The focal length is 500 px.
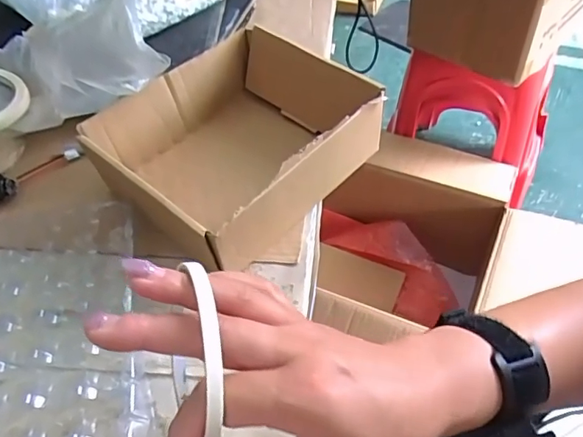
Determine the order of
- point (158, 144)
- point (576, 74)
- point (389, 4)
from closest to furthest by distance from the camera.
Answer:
point (158, 144) → point (576, 74) → point (389, 4)

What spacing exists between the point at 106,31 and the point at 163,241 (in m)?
0.182

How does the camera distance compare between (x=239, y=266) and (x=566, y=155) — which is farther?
(x=566, y=155)

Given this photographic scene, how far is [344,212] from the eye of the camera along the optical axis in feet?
3.917

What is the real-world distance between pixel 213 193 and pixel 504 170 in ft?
2.706

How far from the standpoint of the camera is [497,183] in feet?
3.452

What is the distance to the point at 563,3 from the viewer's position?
2.742 feet

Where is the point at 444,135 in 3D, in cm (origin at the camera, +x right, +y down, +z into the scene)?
(47.8, -25.5, 156.0)

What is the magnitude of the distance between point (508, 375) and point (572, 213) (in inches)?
48.17

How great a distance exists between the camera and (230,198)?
463mm

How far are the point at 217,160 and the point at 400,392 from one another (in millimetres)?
333

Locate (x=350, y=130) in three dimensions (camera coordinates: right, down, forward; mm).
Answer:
(50, -73, 422)

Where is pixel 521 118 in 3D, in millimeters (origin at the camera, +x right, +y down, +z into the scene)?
(474, -205, 1033)

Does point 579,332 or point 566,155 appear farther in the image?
point 566,155

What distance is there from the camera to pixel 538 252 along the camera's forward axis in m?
0.913

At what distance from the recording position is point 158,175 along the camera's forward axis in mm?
485

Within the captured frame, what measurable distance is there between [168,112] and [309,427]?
37.7 centimetres

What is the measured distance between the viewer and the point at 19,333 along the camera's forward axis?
380 mm

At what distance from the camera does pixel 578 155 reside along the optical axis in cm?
137.1

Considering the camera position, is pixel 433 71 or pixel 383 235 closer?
pixel 433 71

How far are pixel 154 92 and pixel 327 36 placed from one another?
0.260 metres

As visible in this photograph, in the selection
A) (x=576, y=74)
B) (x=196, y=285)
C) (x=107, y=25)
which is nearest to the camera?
(x=196, y=285)

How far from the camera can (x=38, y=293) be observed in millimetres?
410
